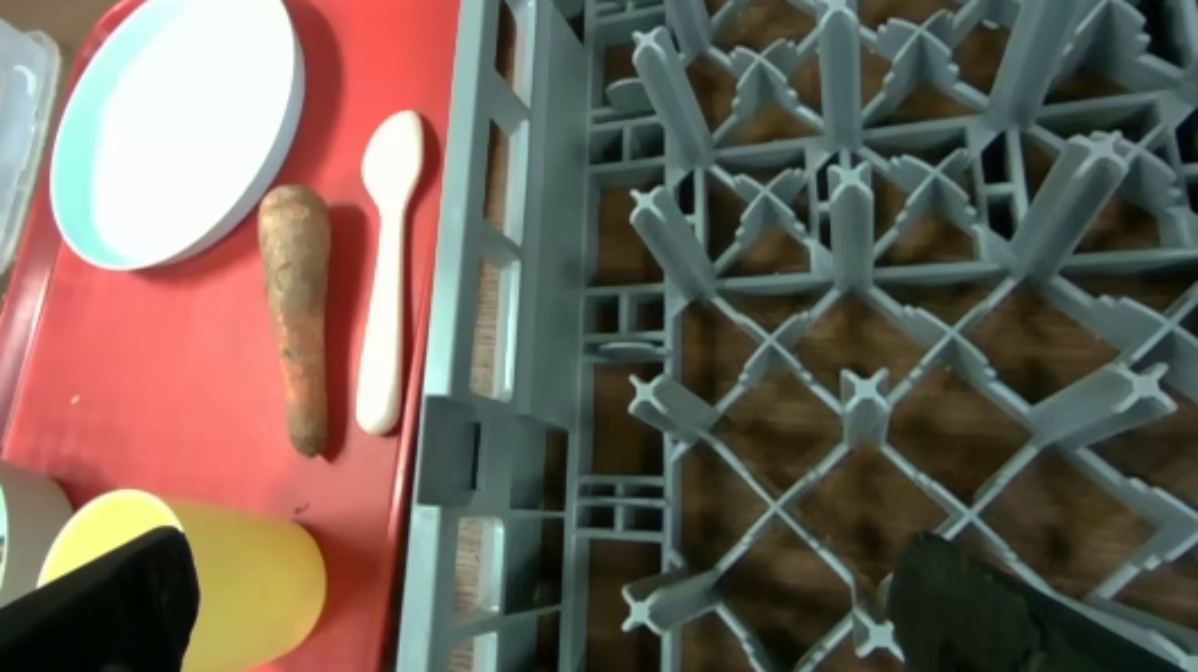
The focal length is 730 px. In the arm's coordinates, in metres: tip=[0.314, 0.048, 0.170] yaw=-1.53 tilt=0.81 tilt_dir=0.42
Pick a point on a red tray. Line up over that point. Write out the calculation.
Red tray: pixel (131, 400)
Where the gripper would land: (727, 545)
Error right in the image ≈ -0.308 m
Error up in the image ≈ 0.070 m
Image right, in the arm's axes = (cos(yaw), sin(yaw)) = (cos(-1.53), sin(-1.53)) = (0.041, -0.999)
Image up, in the arm's axes = (-sin(yaw), cos(yaw)) = (0.999, 0.041)
Move = error right * image right + error up * image up = -0.308 * (0.041, -0.999) + 0.070 * (0.999, 0.041) = (0.057, 0.311) m
New position = tip + move = (0.314, 0.048) + (0.057, 0.311) = (0.371, 0.359) m
Length of the move = sqrt(0.057^2 + 0.311^2) = 0.316 m
Already lined up (within 0.02 m)? 0.316 >= 0.02, so no
